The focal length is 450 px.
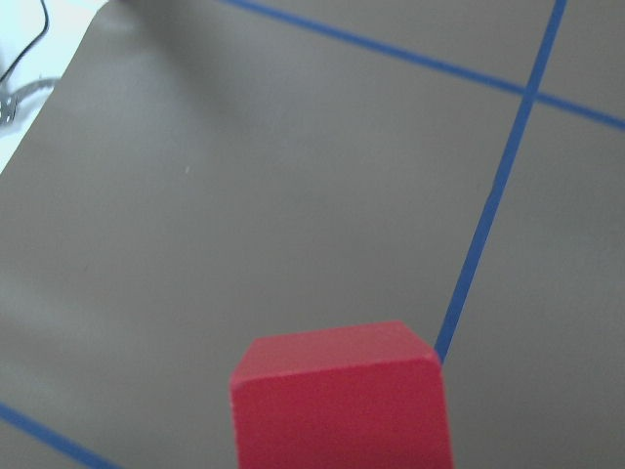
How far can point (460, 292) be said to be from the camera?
35.1cm

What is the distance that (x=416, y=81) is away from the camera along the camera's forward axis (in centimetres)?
40.3

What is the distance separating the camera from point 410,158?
0.384m

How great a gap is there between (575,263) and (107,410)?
37.6cm

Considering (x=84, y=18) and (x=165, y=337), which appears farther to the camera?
(x=84, y=18)

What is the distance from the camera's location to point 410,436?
0.084 meters

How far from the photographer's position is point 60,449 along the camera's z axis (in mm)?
335

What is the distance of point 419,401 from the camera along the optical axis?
3.32 inches

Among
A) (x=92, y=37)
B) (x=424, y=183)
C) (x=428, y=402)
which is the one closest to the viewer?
(x=428, y=402)

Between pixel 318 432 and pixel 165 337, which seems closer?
pixel 318 432

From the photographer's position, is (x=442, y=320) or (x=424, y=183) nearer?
(x=442, y=320)

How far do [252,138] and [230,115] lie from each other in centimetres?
3.0

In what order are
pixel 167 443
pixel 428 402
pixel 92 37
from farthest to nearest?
pixel 92 37 > pixel 167 443 > pixel 428 402

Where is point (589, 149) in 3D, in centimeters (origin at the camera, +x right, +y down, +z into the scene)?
(23.1, -7.2, 37.8)

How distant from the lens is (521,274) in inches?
13.89

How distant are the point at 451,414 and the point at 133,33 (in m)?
0.435

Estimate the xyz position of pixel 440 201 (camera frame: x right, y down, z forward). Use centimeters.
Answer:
(10.5, -2.8, 37.2)

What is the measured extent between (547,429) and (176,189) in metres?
0.341

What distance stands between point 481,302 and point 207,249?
221 mm

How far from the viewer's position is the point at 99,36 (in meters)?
0.433

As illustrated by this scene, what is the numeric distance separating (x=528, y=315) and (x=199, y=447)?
0.264 m

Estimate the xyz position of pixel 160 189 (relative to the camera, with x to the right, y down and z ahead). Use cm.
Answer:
(-13.0, -4.1, 38.8)

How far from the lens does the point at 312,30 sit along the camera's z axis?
1.387ft
